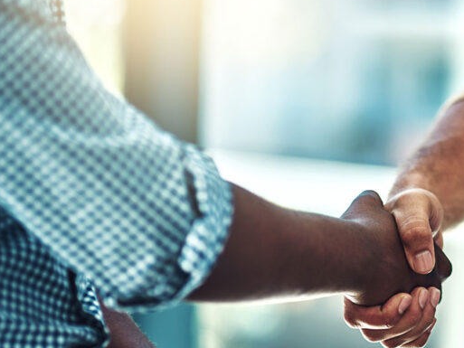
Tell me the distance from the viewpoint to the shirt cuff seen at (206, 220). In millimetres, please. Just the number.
1389

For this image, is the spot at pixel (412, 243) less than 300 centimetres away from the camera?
Yes.

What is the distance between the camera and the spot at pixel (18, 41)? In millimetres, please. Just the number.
1331

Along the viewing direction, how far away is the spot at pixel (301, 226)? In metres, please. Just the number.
1.512

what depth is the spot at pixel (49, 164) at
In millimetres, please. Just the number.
1344

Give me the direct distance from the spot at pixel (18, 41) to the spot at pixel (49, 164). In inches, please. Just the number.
4.6

